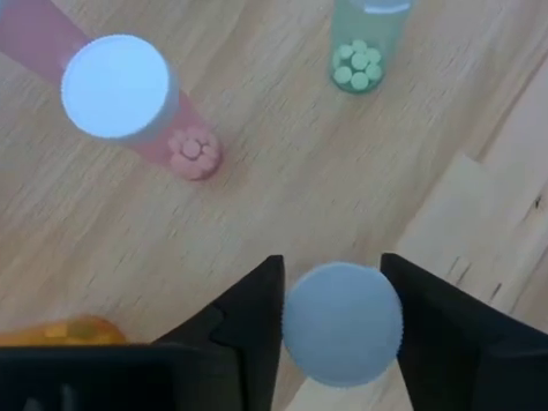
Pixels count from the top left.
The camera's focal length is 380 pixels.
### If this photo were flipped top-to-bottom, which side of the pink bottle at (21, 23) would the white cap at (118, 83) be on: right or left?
Right

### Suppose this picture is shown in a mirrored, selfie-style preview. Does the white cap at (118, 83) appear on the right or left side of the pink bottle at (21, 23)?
Left

